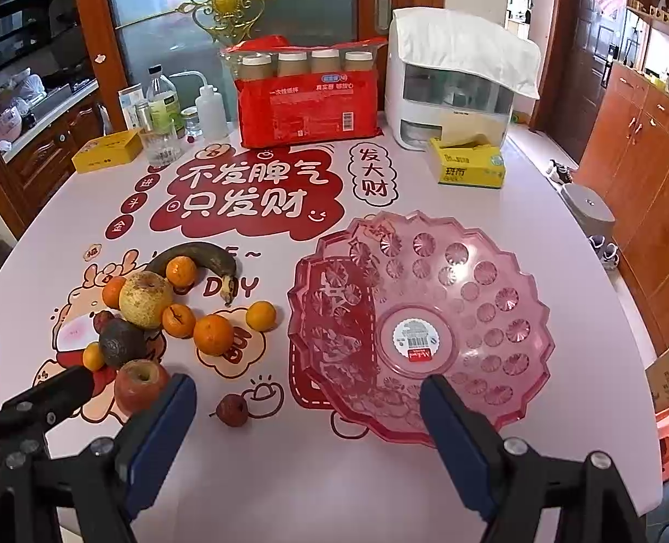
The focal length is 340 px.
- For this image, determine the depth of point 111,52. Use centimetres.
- 57.1 cm
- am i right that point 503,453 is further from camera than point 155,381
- no
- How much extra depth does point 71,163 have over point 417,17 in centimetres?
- 86.0 cm
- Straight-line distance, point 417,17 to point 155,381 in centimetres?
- 67.0 cm
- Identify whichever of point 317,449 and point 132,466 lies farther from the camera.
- point 317,449
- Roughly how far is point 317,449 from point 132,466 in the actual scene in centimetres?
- 25.4 cm
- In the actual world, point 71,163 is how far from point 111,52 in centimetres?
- 112.6 cm
